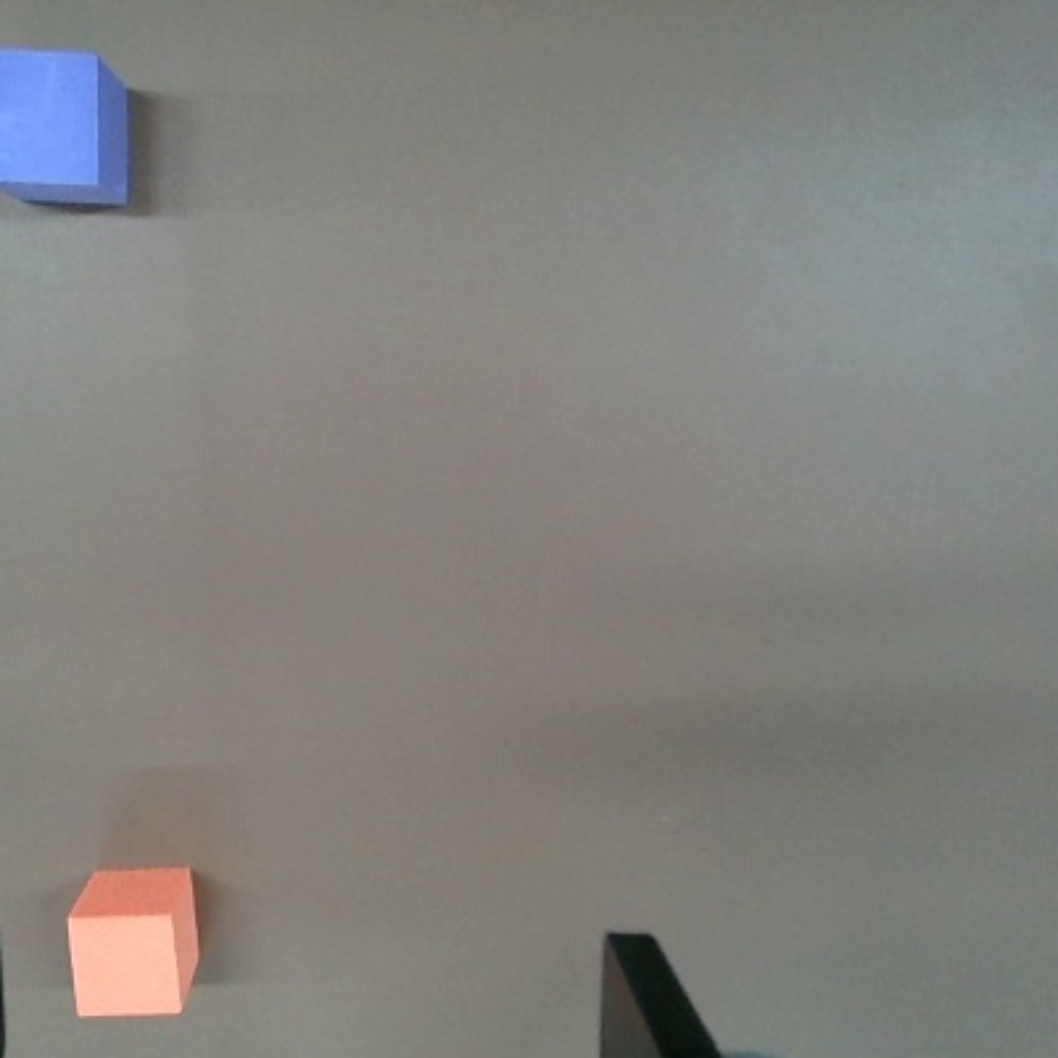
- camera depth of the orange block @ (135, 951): 57.9 cm
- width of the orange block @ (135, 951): 7.3 cm
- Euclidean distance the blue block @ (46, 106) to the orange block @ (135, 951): 44.8 cm
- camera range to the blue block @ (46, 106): 48.5 cm
